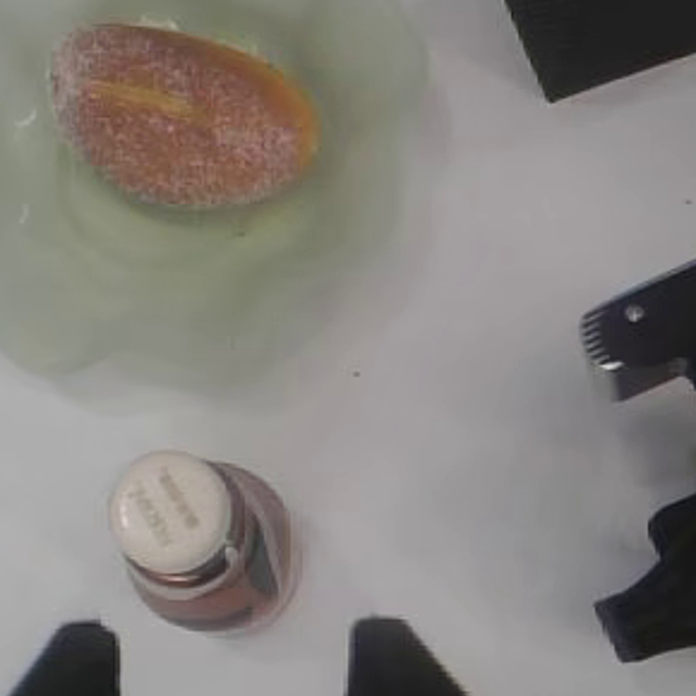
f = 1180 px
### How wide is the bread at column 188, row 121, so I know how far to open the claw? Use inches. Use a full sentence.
The width across the bread at column 188, row 121 works out to 2.6 inches.

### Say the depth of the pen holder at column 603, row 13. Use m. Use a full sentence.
From the viewpoint of this photo, the pen holder at column 603, row 13 is 0.436 metres away.

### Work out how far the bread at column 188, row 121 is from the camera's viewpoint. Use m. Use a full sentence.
The camera is separated from the bread at column 188, row 121 by 0.450 metres.

